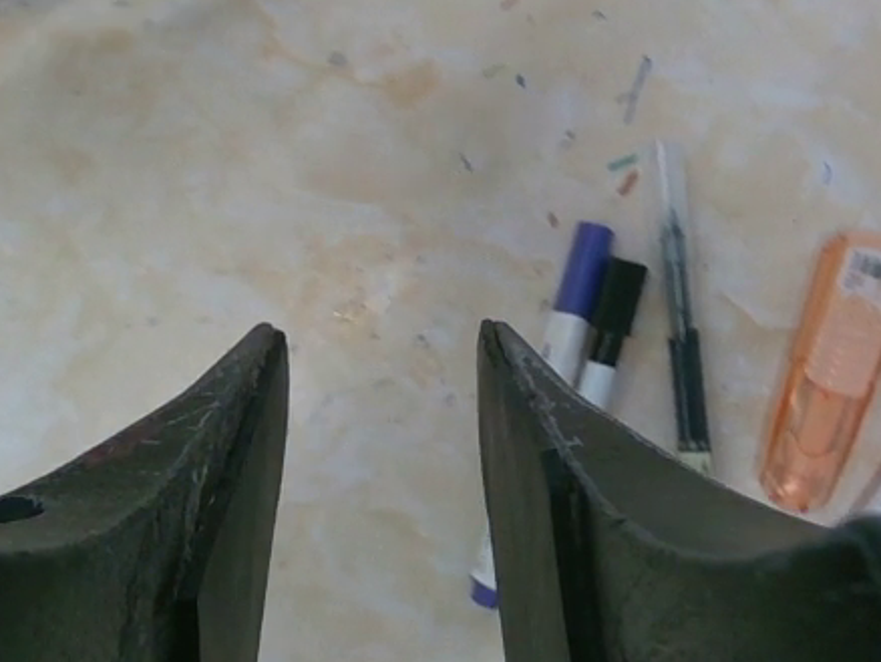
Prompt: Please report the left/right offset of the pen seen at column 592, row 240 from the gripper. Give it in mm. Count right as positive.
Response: +63

